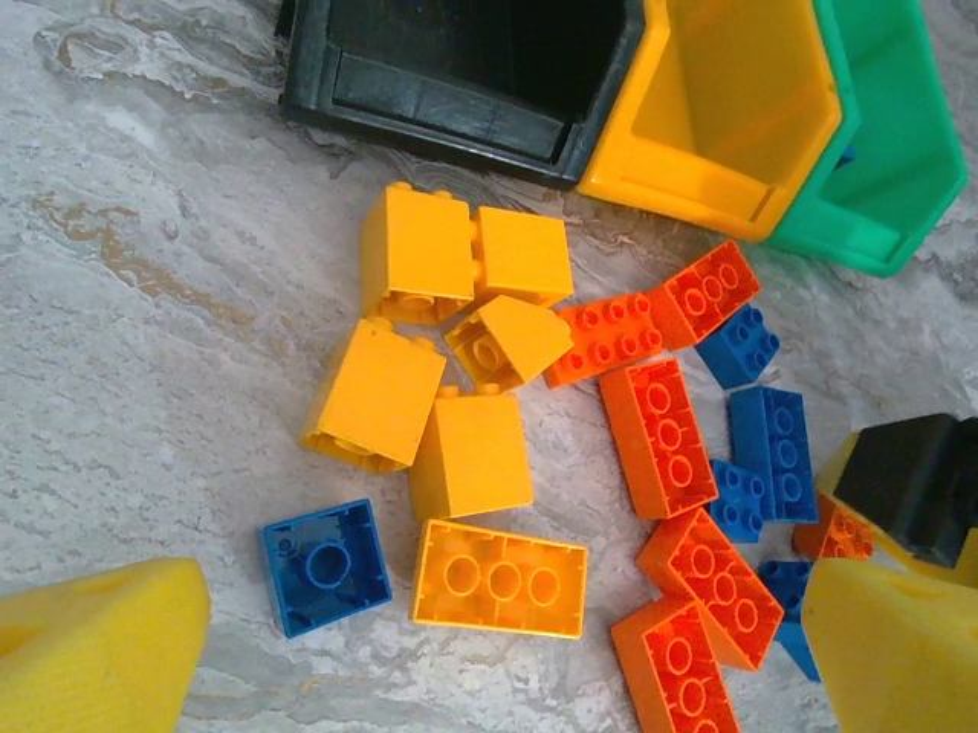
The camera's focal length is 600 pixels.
Q1. If an editor dragged the two together until they overlapped, respecting occlusion by depth, which of the small blue brick at pixel <769, 434> or the yellow lego at pixel <480, 579> would stay fully visible?
Options: the small blue brick | the yellow lego
A1. the yellow lego

Q2. Suppose a person claims the small blue brick at pixel <769, 434> is closer to the lens than the yellow lego at pixel <480, 579>. Is that person wrong or right?
Options: wrong | right
A2. wrong

Q3. Using screen coordinates where y increases downward, is the dy needed to move a cursor from the yellow lego at pixel <480, 579> to the small blue brick at pixel <769, 434> negative or positive?
Options: negative | positive
A3. negative

Q4. Suppose the small blue brick at pixel <769, 434> gets carried past the yellow lego at pixel <480, 579> to its far side. Would it go left or right across the image?
Options: left | right
A4. left

Q5. Would shifting the small blue brick at pixel <769, 434> a little to the left in the picture bring it closer to the yellow lego at pixel <480, 579> there?
Options: yes | no
A5. yes

Q6. Suppose the wrist-camera picture is spun 180 degrees. Of the yellow lego at pixel <480, 579> or the small blue brick at pixel <769, 434>, which ends up closer to the image's top?
Options: the small blue brick | the yellow lego
A6. the yellow lego

